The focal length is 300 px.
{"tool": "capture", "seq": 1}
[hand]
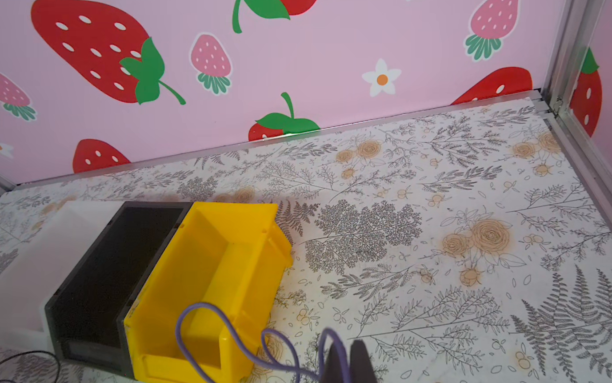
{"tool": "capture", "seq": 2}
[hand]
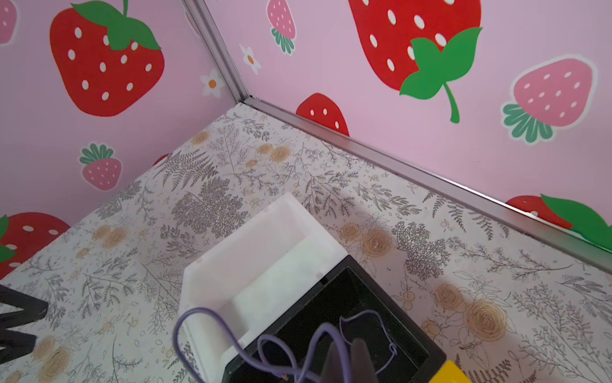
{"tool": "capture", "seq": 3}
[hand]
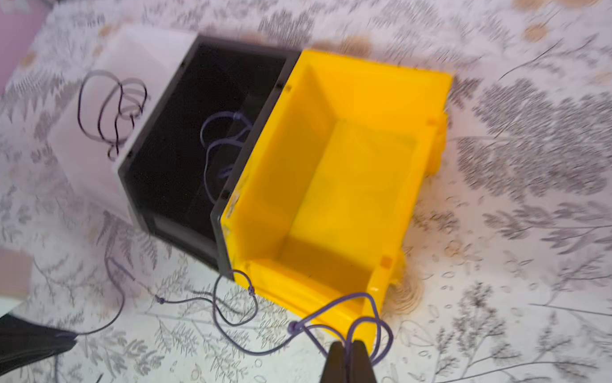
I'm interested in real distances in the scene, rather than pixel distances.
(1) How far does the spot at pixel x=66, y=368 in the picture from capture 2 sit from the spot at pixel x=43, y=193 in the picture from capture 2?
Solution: ~34.3 centimeters.
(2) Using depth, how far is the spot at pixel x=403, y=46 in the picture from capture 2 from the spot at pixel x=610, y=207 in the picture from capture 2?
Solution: ~28.1 centimeters.
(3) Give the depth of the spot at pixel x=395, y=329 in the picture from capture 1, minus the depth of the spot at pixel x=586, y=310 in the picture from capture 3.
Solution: 12.3 centimeters.
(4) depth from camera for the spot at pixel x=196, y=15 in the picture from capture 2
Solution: ~65.4 centimeters.
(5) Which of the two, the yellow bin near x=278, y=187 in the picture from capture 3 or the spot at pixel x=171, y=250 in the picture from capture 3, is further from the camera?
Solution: The spot at pixel x=171, y=250 in the picture from capture 3.
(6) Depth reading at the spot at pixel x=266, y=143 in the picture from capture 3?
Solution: ~22.6 centimeters.
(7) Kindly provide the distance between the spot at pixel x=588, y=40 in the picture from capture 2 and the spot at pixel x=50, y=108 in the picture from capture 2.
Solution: ~76.4 centimeters.
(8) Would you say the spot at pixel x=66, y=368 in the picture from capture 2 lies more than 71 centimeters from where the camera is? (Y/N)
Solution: N.
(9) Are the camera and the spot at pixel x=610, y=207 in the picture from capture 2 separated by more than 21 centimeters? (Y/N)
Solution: Y.
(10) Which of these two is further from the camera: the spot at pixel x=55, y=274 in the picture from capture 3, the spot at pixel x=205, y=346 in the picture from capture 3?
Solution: The spot at pixel x=55, y=274 in the picture from capture 3.
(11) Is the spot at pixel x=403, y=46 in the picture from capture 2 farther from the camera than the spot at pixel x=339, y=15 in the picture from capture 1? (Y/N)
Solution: N.
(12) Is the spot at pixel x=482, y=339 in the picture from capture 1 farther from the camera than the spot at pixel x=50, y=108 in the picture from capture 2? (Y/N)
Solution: N.
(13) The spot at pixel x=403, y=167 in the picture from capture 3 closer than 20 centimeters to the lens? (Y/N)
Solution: N.
